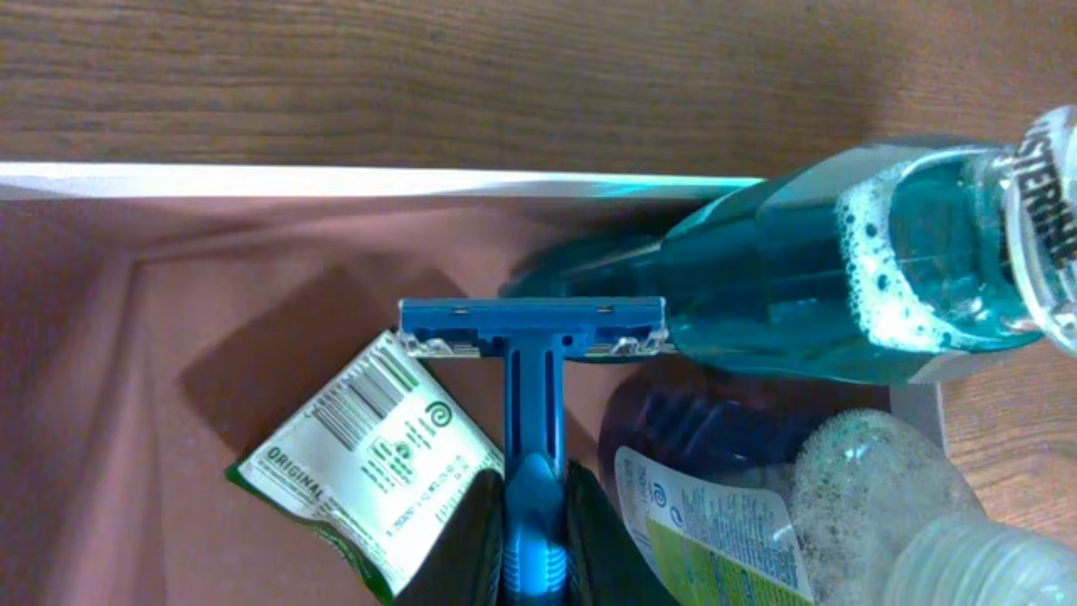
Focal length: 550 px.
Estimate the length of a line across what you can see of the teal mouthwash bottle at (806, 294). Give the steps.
Actual size ≈ 3.2 cm
Opposite edges: (785, 177), (822, 376)
Size in the image = √((822 − 785)² + (376 − 177)²) = 202 px
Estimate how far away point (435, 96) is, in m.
0.194
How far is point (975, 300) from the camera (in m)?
0.068
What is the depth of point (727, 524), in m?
0.136
